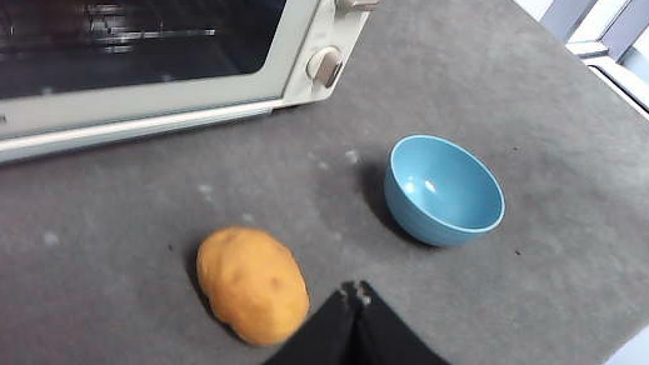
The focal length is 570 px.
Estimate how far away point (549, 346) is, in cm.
51.9
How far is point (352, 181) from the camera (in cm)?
56.9
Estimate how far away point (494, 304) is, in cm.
53.0
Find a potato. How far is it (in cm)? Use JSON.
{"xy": [253, 284], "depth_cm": 38.7}
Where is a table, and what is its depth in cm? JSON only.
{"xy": [544, 171], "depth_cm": 72.3}
